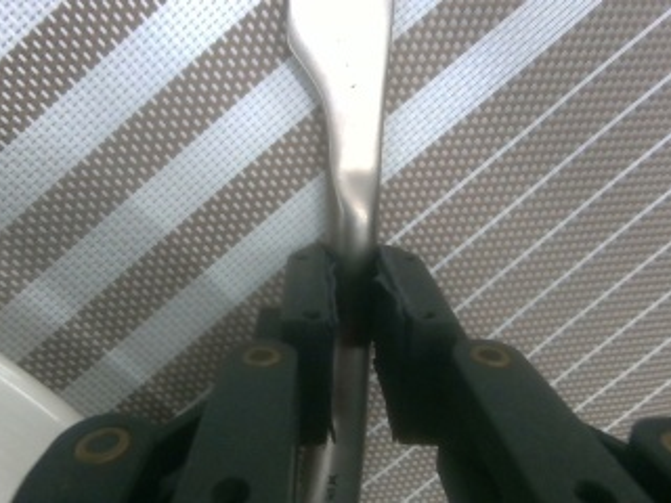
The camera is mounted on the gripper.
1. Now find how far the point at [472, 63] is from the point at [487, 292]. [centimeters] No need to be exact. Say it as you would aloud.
six centimetres
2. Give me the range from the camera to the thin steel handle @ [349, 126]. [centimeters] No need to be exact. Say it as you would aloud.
eight centimetres
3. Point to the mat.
[126, 158]
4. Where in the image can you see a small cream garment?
not visible
